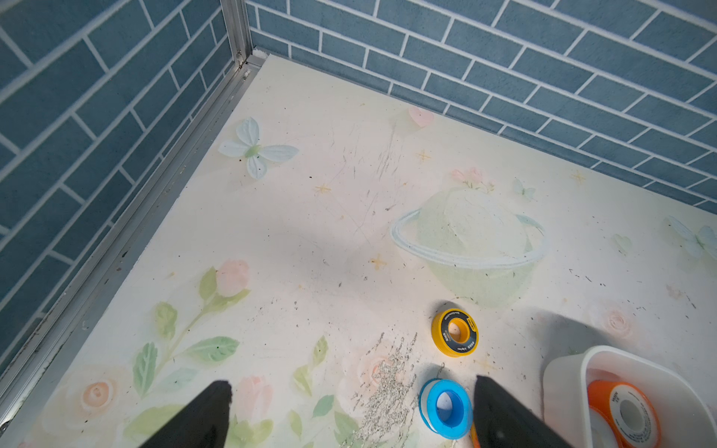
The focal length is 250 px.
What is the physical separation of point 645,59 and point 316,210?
54.9 cm

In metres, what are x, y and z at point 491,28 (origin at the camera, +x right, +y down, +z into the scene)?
(0.227, -0.320, 0.406)

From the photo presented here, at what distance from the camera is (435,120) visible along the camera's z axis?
0.502 meters

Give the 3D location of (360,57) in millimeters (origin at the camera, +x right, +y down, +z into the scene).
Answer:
(20, -333, 489)

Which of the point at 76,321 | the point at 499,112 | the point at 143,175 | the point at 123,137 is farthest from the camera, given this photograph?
the point at 499,112

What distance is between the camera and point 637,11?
0.351m

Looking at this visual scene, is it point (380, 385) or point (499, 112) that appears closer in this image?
point (380, 385)

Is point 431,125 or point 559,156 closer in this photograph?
point 431,125

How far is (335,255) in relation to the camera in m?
0.352

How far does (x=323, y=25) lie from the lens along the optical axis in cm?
46.8

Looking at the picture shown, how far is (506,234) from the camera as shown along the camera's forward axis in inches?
16.48

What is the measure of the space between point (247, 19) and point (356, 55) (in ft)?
0.733

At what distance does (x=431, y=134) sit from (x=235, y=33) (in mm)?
427

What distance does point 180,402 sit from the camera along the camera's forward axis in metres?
0.260

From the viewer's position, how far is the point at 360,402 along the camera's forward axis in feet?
0.940

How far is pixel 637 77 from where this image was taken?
0.406 m

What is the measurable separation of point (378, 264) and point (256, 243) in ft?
0.559
